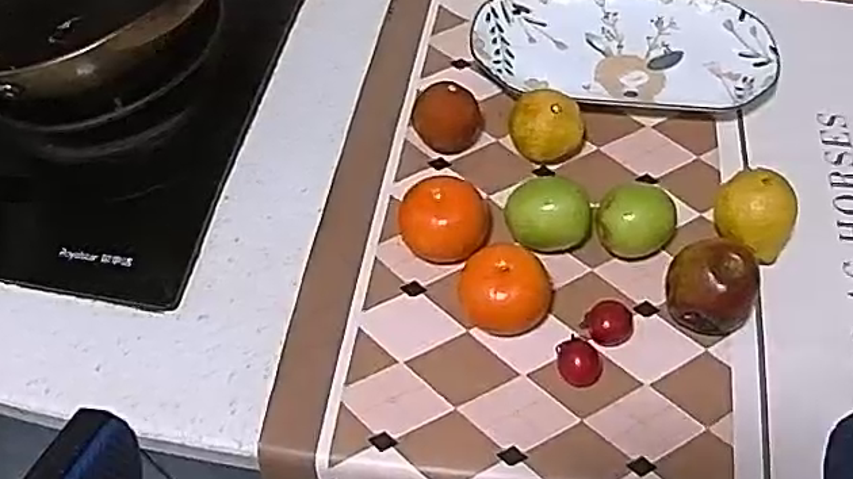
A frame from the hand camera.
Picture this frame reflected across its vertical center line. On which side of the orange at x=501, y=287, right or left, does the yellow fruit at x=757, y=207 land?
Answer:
left
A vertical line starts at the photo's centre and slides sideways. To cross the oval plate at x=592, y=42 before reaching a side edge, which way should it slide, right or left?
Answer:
right
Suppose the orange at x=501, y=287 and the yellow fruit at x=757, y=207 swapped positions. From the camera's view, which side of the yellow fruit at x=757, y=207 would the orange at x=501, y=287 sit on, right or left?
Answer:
right
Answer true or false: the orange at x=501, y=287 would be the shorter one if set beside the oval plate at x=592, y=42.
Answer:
true
